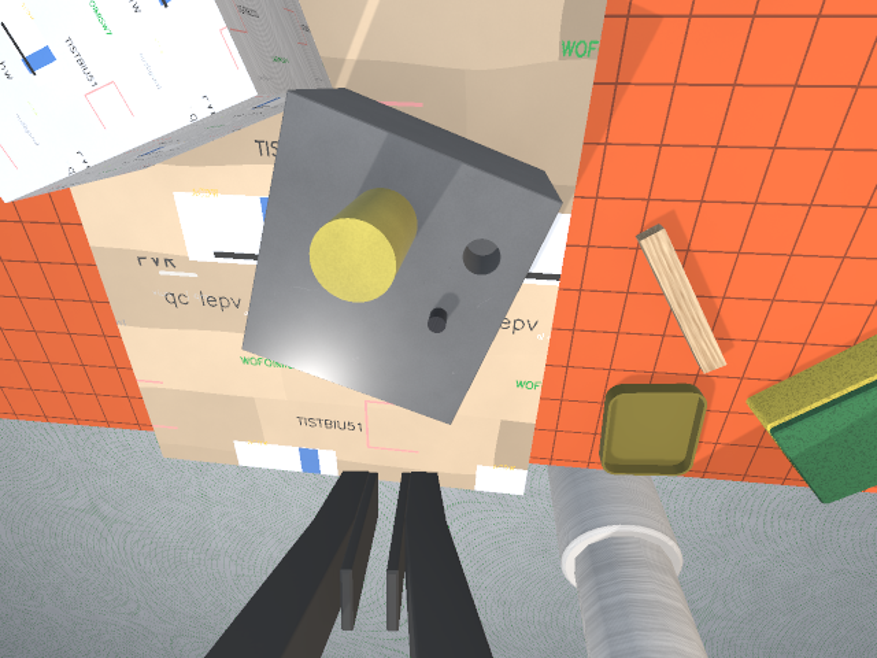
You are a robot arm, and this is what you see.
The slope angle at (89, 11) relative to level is 0°.
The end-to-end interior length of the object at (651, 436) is 7 cm.
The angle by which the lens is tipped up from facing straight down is 29°.
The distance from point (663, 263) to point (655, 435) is 13 cm.
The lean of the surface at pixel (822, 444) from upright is 90°.
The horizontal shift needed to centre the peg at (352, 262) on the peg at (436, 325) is 5 cm.
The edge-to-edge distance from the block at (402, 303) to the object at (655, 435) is 10 cm.
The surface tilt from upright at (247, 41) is 0°.
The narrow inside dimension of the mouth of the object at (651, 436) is 6 cm.
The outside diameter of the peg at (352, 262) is 3 cm.
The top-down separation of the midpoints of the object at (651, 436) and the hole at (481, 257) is 18 cm.
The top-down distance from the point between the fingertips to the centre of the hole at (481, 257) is 4 cm.
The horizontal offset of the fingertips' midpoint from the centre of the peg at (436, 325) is 1 cm.
